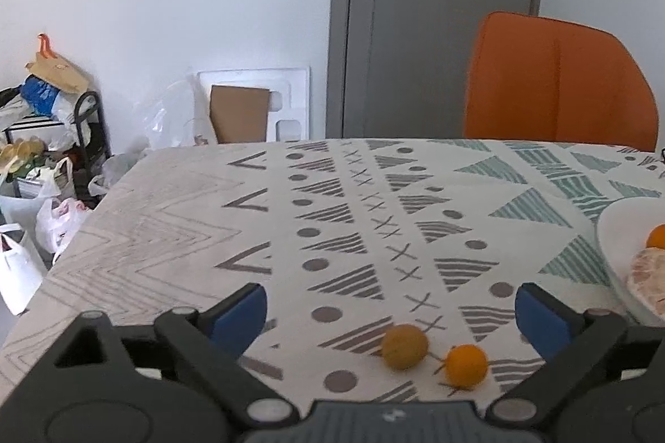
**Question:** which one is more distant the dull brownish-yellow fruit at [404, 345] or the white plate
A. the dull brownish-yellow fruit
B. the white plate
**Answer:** B.

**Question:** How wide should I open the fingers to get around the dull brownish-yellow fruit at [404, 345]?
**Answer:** 2.6 cm

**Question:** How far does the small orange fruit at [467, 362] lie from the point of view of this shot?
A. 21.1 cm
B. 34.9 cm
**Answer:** A.

